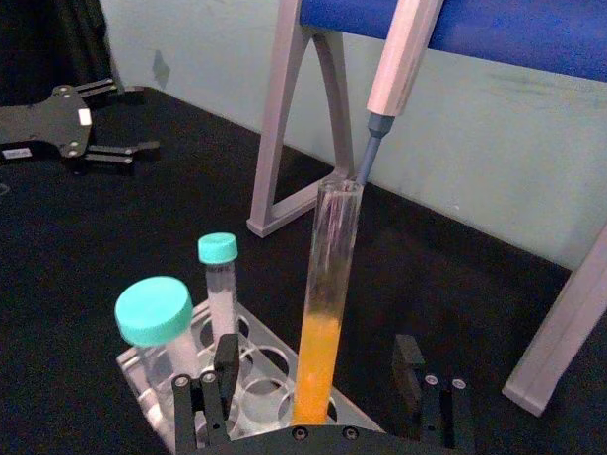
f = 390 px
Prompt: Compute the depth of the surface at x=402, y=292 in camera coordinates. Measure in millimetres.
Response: 356 mm

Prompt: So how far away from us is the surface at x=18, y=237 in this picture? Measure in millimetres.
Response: 409 mm

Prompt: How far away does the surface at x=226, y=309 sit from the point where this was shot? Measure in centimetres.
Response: 22.9 cm

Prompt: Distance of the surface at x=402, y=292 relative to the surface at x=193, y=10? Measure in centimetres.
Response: 54.9 cm

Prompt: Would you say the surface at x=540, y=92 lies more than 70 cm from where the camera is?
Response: no

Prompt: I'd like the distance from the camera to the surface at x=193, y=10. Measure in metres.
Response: 0.611 m

